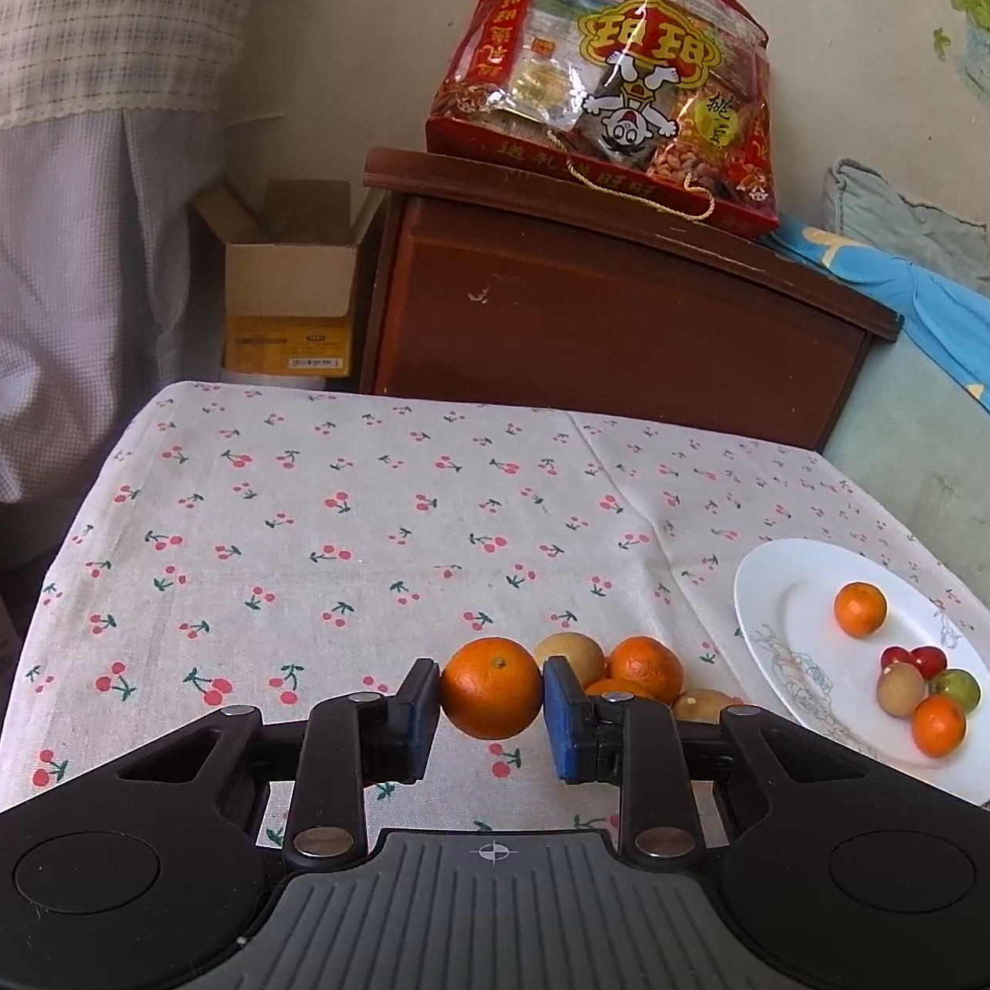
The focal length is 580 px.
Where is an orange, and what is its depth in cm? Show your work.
Pixel: (493, 683)
Endpoints: (491, 637), (491, 739)
Span in the image = 739 − 637 = 102 px
Real span ≈ 2.5 cm
Distance = focal length × real span / span in the image = 580 × 2.5 / 102 = 14.2 cm
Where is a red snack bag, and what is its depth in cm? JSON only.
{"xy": [618, 91], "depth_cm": 44.9}
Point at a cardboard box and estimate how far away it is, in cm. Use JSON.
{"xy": [289, 257], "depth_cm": 45.8}
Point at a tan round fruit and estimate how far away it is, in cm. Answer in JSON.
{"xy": [900, 687], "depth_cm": 22.7}
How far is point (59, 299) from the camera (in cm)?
33.8
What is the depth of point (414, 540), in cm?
27.4
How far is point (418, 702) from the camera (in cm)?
11.5
